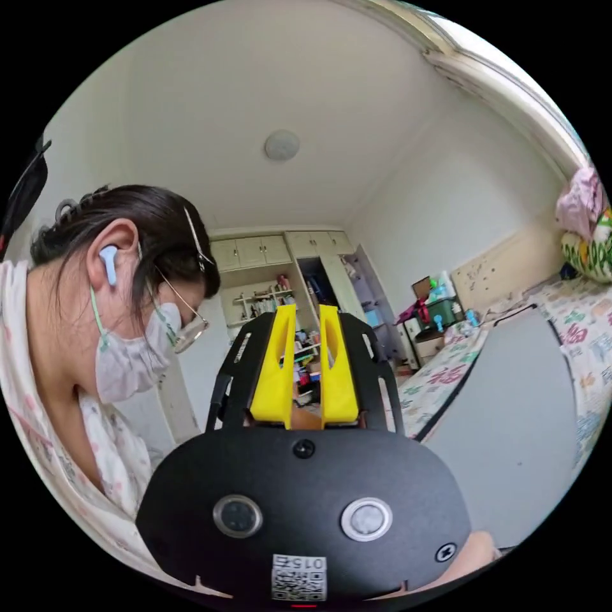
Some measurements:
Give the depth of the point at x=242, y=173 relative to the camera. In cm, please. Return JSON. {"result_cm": 315}
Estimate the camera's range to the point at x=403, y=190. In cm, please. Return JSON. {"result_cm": 396}
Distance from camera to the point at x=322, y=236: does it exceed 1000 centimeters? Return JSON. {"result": false}
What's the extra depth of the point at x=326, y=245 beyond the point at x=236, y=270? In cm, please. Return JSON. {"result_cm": 110}
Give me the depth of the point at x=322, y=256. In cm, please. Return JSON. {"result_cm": 552}
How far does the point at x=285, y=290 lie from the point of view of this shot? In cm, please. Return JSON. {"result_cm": 560}
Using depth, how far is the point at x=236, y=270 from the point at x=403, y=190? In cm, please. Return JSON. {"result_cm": 515}
